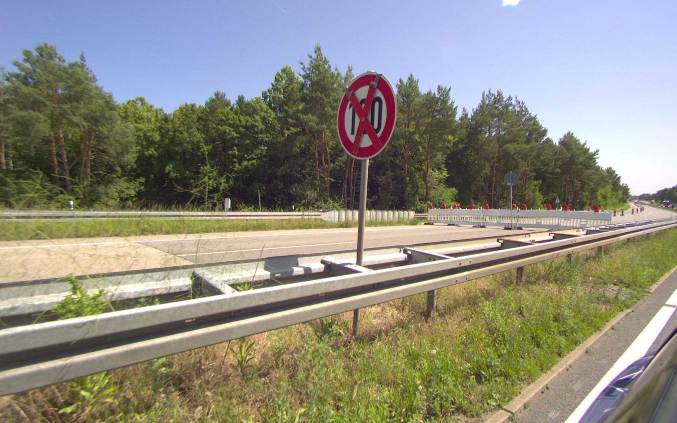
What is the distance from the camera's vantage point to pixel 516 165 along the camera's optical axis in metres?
56.0

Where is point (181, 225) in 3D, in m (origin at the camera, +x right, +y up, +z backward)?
(-6.12, -0.51, -13.80)

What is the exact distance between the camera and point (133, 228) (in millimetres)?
12682

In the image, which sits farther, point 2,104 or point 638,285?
point 2,104

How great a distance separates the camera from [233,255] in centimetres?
767

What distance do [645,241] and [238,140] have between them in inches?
1318

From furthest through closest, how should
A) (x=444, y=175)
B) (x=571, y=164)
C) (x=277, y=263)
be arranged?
(x=571, y=164)
(x=444, y=175)
(x=277, y=263)

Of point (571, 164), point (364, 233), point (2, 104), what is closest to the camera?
point (364, 233)

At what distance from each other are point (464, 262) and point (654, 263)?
18.5 feet

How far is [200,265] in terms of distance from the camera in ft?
20.9

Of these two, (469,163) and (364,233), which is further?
(469,163)

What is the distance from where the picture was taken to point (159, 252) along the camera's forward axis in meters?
8.01

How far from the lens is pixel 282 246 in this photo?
9394mm

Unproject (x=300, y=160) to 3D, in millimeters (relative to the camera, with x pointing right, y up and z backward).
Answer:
(-3712, 4748, -34405)

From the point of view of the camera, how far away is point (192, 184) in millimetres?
36314

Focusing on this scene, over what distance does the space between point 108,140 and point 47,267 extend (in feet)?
95.3

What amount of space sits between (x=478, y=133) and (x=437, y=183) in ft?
35.9

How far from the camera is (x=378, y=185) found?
4492cm

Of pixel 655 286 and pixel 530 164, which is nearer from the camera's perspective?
pixel 655 286

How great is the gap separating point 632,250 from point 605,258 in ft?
6.00

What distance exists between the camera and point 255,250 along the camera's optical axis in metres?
8.72

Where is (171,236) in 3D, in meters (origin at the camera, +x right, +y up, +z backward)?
(-5.77, -0.84, -12.25)

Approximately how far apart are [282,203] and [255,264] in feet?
123
